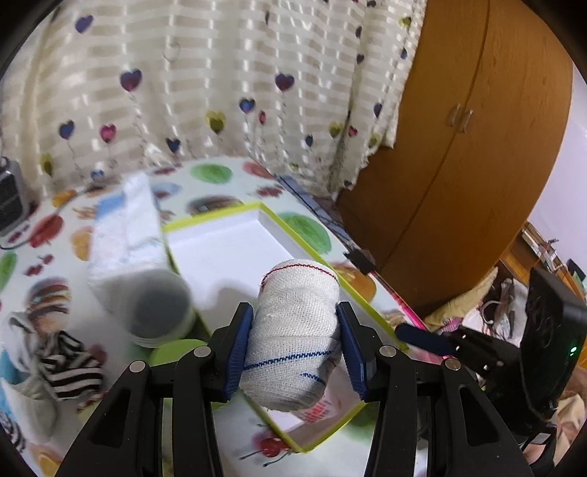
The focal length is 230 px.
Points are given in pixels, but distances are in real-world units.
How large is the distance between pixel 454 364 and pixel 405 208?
3.075 ft

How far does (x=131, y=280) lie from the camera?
155 mm

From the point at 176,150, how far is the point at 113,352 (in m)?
0.55

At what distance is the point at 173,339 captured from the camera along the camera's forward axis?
0.446 ft

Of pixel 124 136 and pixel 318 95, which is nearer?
pixel 124 136

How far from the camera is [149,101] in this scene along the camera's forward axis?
39.7 cm

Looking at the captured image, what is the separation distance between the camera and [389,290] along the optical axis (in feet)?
1.01

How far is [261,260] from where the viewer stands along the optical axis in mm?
293

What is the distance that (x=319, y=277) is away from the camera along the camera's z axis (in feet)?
0.40

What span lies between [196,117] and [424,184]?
843mm

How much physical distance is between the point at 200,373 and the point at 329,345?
5.8 centimetres

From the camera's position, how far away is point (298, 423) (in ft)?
0.51

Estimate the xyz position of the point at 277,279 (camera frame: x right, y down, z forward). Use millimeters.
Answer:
(-8, 16, 122)

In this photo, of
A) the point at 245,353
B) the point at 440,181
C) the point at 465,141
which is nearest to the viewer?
the point at 245,353

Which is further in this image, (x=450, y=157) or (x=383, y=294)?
(x=450, y=157)

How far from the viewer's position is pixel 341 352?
3.98 inches

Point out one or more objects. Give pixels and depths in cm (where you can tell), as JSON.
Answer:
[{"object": "fruit-print tablecloth", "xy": [50, 230]}, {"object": "diaper pack", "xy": [128, 224], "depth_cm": 17.4}, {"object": "grey cup", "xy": [161, 308], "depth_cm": 15.1}, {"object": "curtain", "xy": [220, 81], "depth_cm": 46.1}, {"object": "white bandage roll", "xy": [294, 330], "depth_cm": 9.6}]

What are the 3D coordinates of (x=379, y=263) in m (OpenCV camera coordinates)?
(0.429, 0.069, 1.064)
